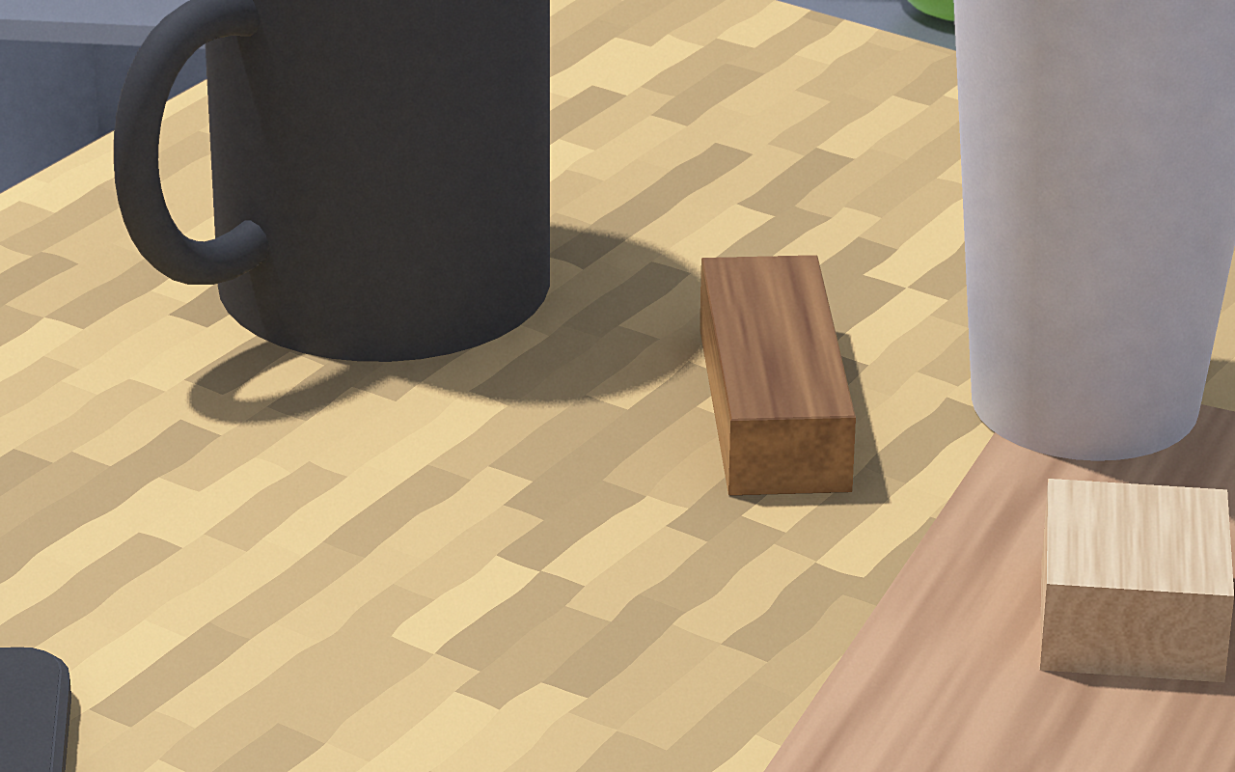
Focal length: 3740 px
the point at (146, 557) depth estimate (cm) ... 77.8
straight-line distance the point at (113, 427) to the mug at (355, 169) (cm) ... 7.8
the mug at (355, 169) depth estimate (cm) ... 82.4
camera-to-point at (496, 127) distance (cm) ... 83.2
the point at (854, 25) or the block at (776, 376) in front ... block at (776, 376)
